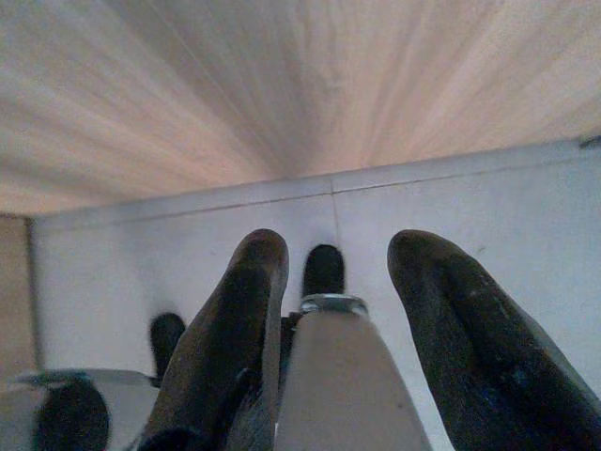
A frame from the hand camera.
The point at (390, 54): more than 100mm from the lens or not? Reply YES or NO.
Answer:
YES
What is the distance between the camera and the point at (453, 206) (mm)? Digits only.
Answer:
624
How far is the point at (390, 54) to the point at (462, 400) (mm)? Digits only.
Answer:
222
